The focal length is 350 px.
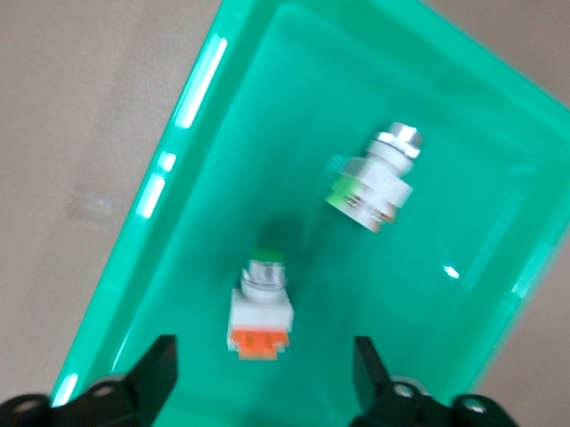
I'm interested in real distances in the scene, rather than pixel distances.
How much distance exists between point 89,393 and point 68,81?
0.541ft

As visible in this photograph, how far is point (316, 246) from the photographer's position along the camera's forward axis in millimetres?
236

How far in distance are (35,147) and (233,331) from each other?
154mm

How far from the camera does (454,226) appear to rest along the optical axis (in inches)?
9.95

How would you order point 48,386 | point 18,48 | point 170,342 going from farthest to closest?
point 48,386
point 18,48
point 170,342

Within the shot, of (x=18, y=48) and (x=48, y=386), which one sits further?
(x=48, y=386)

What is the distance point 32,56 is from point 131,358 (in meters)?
0.188

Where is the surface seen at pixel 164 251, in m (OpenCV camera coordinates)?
(-0.077, 0.021, 0.216)

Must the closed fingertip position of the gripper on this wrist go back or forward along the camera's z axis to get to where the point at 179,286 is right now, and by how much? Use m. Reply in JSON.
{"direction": "forward", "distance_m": 0.059}

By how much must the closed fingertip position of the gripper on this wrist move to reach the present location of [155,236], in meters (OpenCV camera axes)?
(-0.066, -0.051, 0.035)

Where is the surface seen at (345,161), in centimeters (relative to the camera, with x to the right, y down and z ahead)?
(3.8, -3.7, 22.7)

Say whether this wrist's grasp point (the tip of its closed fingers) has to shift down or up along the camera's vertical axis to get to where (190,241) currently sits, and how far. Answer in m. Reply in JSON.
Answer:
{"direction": "up", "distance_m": 0.047}

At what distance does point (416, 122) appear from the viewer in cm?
23.1

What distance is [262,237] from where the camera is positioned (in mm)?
227

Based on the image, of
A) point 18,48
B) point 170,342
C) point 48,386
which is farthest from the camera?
point 48,386

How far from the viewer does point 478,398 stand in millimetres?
100

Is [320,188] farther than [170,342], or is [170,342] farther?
[320,188]

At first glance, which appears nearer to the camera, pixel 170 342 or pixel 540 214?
pixel 170 342

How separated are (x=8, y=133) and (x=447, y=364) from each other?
322 mm

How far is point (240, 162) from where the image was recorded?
0.214 m

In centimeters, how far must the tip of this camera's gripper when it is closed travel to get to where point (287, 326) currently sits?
4.4

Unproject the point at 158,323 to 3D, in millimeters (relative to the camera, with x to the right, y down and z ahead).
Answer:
(-85, 70, 225)

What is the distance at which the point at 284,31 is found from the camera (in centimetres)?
20.3

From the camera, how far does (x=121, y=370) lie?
0.227m

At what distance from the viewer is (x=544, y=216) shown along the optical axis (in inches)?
9.35

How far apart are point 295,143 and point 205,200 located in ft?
0.219

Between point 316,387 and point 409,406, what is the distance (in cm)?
17.6
